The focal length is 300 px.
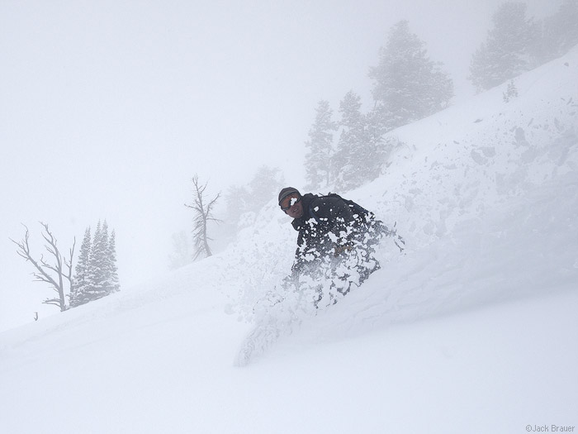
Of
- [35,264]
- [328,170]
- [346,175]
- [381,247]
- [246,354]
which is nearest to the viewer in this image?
[246,354]

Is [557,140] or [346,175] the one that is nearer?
[557,140]

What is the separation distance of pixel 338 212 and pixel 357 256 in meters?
0.60

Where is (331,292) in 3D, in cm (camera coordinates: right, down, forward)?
(51, 90, 356)

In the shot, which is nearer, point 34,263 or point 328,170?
point 34,263

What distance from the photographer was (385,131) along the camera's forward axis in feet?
79.1

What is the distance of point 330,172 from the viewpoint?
30.8m

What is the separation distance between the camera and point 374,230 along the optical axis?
3807mm

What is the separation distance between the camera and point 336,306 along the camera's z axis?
353cm

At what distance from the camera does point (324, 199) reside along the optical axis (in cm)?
386

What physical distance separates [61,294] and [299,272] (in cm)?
2104

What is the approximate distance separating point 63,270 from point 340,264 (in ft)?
75.0

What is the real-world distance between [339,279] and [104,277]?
23.5 m

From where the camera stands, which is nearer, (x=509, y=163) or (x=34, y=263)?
(x=509, y=163)

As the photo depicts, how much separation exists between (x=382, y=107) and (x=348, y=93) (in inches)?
183

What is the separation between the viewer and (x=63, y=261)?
19406 millimetres

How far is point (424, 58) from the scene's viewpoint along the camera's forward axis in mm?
29828

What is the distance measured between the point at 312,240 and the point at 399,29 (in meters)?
34.0

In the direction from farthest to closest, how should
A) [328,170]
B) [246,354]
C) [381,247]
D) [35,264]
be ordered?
[328,170] → [35,264] → [381,247] → [246,354]

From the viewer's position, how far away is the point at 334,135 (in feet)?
116

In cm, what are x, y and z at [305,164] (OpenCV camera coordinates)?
(176, -542, 3095)

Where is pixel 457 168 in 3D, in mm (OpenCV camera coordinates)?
(2500, -721, 4398)

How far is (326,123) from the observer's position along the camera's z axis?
1225 inches
